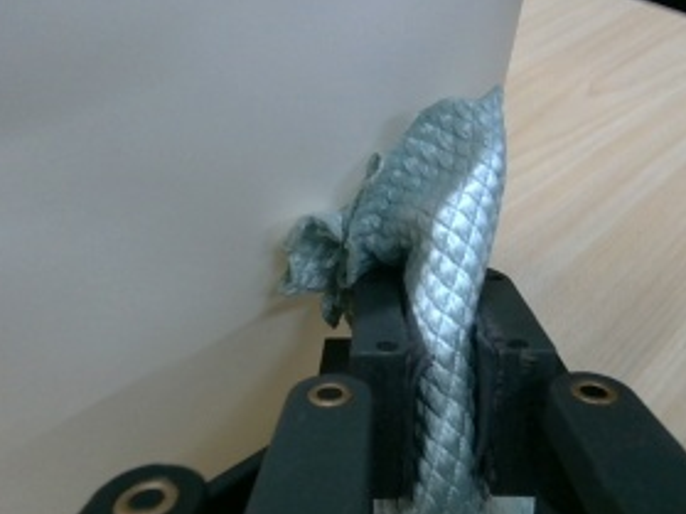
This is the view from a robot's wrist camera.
Is the distance from the camera to the cloth near (443, 259) greater than the distance to the point at (613, 121)? Yes or no?
Answer:
No
Tell me if the point at (438, 217) is beyond 50 mm from the camera. Yes or no?
Answer:
Yes
Estimate the real-world distance between the cloth near (443, 259) and the point at (613, 121). A rough figure will do.
Answer:
Straight line: 217 mm.
